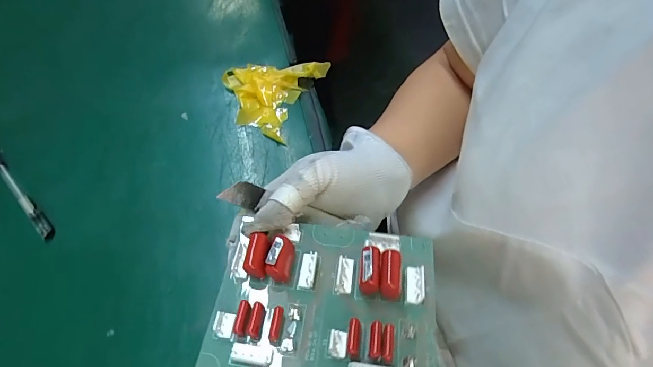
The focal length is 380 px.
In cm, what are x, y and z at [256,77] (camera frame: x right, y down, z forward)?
(-8.5, -12.7, 44.9)

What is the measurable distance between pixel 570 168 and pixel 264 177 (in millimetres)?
284

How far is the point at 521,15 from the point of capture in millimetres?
233

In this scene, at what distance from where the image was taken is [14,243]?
36.2 centimetres

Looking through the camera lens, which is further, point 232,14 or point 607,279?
point 232,14

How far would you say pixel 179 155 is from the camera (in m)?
0.42

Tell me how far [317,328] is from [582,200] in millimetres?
142

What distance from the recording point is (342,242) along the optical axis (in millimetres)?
228

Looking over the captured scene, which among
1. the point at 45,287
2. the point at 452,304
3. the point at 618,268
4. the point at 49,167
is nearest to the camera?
the point at 618,268

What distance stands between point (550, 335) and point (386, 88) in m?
1.46

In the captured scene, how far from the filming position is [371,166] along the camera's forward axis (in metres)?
0.27

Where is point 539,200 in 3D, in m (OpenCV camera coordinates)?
(0.107, 0.008, 0.198)

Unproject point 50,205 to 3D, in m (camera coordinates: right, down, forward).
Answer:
(-0.290, 0.023, 0.381)

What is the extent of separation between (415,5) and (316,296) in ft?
4.43

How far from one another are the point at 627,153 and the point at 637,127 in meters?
0.01

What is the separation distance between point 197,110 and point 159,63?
7.38 inches

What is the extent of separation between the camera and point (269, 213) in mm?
219

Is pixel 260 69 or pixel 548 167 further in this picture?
pixel 260 69

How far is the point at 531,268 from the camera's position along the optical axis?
0.21 metres

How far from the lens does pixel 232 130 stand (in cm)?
43.4

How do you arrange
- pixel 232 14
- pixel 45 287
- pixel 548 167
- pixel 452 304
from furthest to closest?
pixel 232 14 → pixel 45 287 → pixel 452 304 → pixel 548 167

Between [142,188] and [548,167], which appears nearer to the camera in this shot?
[548,167]

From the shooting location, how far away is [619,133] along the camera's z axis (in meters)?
0.17
